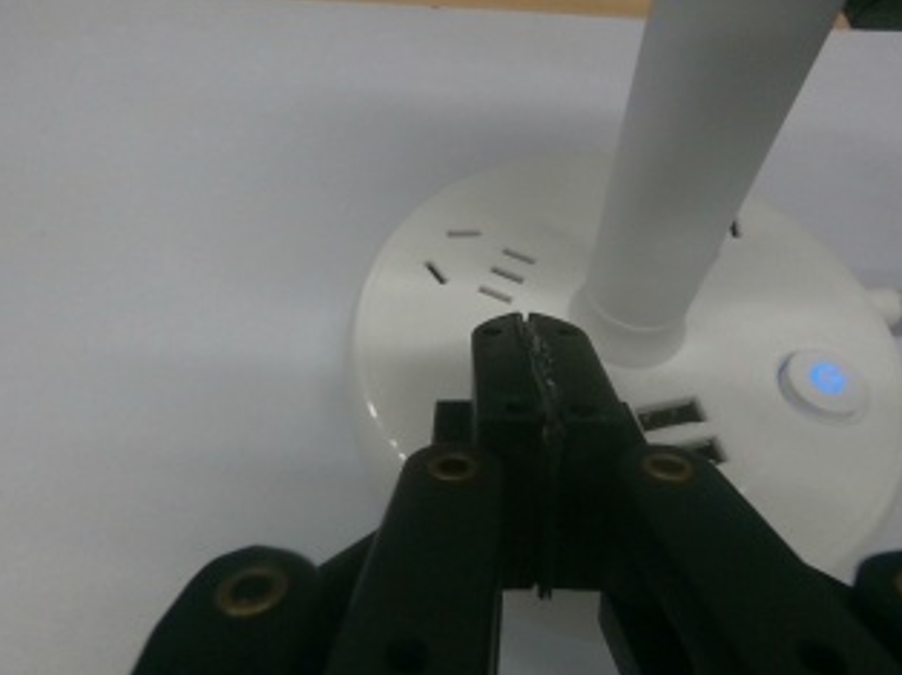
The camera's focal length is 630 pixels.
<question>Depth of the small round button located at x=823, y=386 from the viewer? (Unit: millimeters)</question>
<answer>123 millimeters.</answer>
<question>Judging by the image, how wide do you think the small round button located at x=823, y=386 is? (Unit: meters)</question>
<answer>0.018 meters.</answer>
